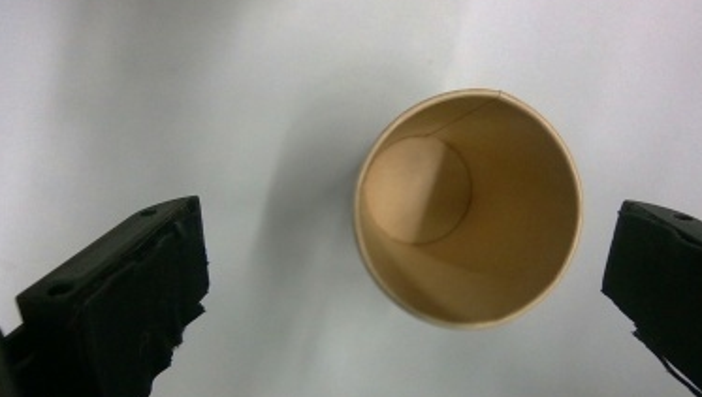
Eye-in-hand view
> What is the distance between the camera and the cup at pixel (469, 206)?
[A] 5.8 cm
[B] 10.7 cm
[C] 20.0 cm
C
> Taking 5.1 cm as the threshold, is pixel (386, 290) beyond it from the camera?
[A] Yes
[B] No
A
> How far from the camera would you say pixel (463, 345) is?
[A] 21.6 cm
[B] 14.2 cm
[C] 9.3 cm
A
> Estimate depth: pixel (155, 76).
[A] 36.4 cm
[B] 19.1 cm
B
